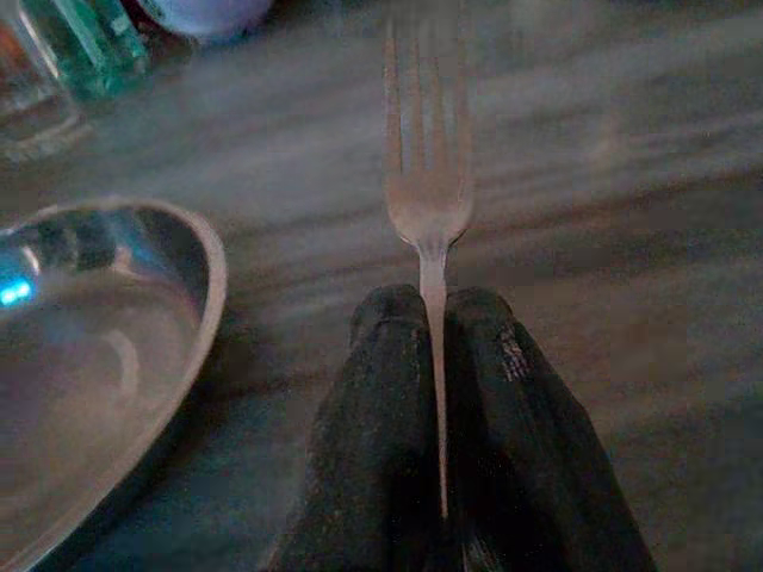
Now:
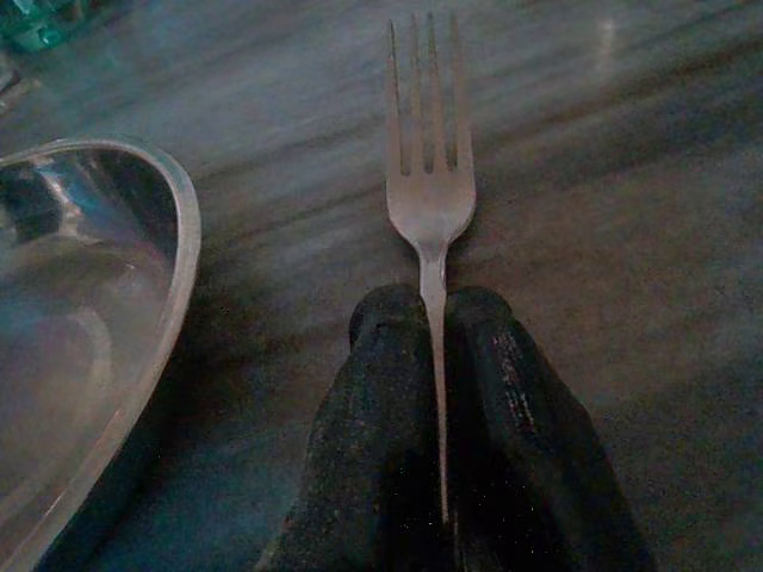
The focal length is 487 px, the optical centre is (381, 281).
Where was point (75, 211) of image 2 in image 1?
[125, 253]
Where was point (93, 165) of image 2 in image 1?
[144, 219]
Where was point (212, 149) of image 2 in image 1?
[238, 211]
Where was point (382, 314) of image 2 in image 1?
on the gripper
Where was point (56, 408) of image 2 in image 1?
[89, 411]
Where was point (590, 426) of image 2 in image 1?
on the gripper
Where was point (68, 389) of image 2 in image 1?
[100, 397]
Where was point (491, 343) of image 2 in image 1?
on the gripper
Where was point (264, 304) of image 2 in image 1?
[263, 349]
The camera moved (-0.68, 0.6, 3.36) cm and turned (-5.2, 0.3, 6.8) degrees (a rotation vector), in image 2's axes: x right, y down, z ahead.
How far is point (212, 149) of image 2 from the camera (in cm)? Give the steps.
Same point in image 1: (238, 211)
Lens distortion: small
Without the rotation = (238, 211) rotated by (5.2, -0.3, -6.8) degrees = (223, 183)
Shift in y = 183 − 149 = 34 px
Pixels from centre = 183 − 281 = -98 px
Depth = (focal length × move down − pixels from centre × move ahead) ÷ shift = (487 × 0.6 − (-98) × 3.36) ÷ 34 = (292.2 − (-329.28)) ÷ 34 = 621.48 ÷ 34 = 18.3 cm
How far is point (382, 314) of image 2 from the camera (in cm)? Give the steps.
Same point in image 1: it moves with the camera, so can't triangulate
Depth ≈ 9.2 cm
